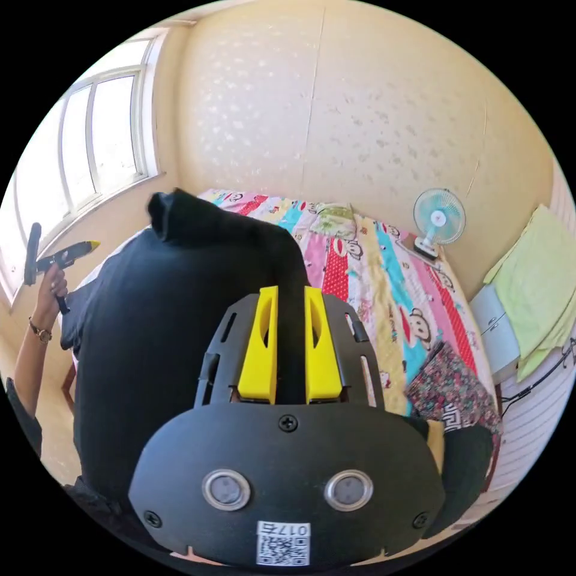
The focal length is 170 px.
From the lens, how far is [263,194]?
177.3cm

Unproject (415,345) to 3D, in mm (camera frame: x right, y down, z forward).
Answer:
(639, 260, 680)

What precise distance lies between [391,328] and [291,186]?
165.5 cm

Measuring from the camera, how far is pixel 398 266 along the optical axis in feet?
3.560

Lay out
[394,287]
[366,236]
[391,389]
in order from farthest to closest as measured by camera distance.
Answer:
[366,236] > [394,287] > [391,389]

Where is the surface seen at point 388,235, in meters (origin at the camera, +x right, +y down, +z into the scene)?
(0.944, -0.548, 1.369)

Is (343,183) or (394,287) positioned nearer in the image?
(394,287)

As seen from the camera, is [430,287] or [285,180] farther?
[285,180]

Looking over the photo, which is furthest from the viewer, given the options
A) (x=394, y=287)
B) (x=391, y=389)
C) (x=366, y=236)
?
(x=366, y=236)

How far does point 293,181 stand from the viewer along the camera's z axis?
1.565m

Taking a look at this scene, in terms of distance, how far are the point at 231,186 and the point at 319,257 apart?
1.613 meters

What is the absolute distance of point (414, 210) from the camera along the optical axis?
125.9cm

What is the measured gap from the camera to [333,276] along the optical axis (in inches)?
37.91

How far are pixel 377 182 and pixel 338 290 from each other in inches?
49.63

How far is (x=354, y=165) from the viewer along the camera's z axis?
125.3 cm

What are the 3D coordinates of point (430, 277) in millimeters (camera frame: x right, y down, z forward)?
(1111, -128, 1036)

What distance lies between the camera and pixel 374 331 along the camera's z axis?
732 mm

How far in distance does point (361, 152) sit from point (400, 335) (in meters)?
1.562

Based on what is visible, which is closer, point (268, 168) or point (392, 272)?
point (392, 272)

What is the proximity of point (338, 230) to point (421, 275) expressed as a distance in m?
0.745

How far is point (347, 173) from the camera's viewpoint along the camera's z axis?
133.2 cm

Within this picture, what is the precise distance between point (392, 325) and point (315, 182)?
1.517 meters

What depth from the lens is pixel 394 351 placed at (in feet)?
2.185
